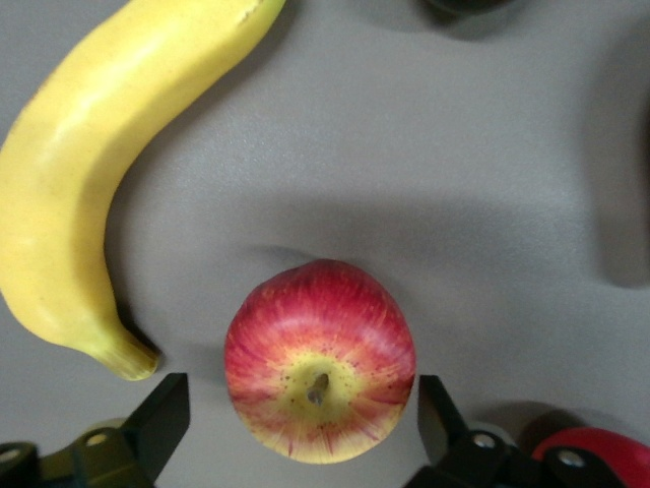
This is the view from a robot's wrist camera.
Is the gripper's left side, from the camera's view, the side facing the curved yellow banana?

yes

If I tell the robot to shift its gripper leftward in the camera frame, will that help it reach the curved yellow banana?

yes

